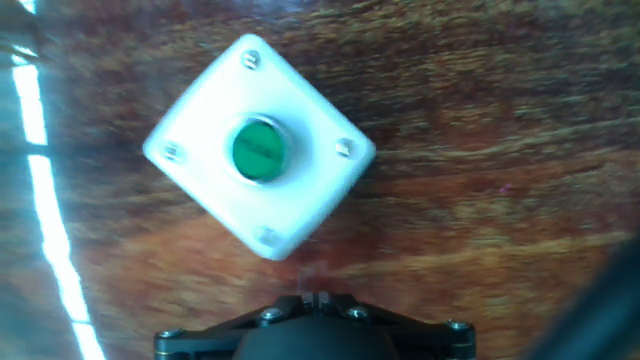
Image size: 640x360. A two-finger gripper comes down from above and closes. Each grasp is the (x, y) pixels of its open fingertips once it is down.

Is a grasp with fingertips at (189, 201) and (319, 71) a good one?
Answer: Yes

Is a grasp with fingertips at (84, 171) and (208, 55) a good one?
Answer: No

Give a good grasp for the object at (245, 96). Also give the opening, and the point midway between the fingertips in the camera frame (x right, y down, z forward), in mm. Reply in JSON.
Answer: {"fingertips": [[193, 81], [334, 213]], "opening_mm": 90, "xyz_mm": [-27, -13, 212]}

